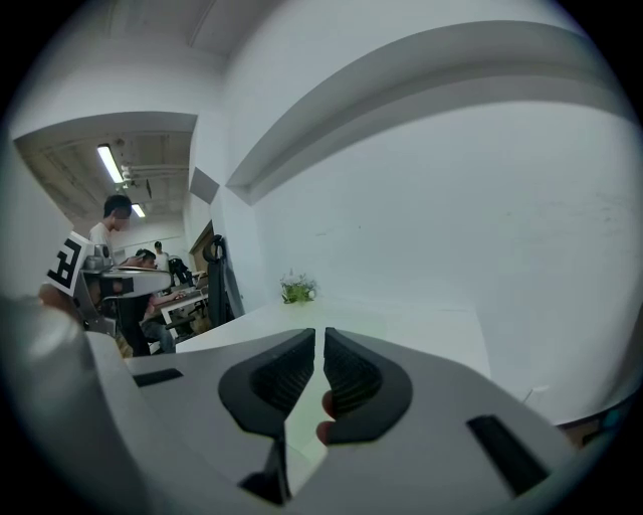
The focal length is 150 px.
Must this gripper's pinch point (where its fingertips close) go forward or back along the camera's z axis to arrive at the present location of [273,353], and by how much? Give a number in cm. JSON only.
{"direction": "back", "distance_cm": 3.6}

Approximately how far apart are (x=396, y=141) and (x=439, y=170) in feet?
0.498

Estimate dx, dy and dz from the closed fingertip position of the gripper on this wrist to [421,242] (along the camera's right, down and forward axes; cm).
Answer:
(29.1, -8.6, 27.9)

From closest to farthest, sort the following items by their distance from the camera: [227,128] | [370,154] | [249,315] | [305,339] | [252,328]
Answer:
[305,339]
[370,154]
[252,328]
[249,315]
[227,128]

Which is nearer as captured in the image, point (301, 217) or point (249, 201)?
point (301, 217)

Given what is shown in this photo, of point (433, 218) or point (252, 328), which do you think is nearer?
point (433, 218)

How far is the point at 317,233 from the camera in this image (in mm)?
623

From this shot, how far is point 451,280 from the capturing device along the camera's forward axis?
34.6 centimetres

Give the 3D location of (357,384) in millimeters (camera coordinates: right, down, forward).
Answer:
(19, 71, 67)

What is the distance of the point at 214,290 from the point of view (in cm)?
78.6

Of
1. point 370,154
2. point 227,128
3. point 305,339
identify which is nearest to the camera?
point 305,339

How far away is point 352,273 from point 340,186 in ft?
1.046

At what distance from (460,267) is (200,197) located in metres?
1.620

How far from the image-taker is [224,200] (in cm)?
84.1

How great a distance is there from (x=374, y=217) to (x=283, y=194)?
1.547 ft

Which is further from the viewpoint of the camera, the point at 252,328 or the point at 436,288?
the point at 252,328

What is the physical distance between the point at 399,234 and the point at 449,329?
0.295m

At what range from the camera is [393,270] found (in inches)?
17.93

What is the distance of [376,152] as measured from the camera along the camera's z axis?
1.330 feet

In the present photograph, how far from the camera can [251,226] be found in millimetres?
963

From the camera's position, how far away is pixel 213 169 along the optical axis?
30.75 inches

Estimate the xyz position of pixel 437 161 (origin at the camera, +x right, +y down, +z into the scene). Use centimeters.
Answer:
(30.8, -24.7, 30.7)

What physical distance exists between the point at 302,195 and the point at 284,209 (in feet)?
0.474

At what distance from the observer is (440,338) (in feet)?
0.924

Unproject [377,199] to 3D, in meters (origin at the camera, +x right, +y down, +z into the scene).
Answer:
(0.173, -0.171, 0.442)

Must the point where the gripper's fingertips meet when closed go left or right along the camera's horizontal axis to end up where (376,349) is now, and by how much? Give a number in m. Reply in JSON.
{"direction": "right", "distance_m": 0.038}

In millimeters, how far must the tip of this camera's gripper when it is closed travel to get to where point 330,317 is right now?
427
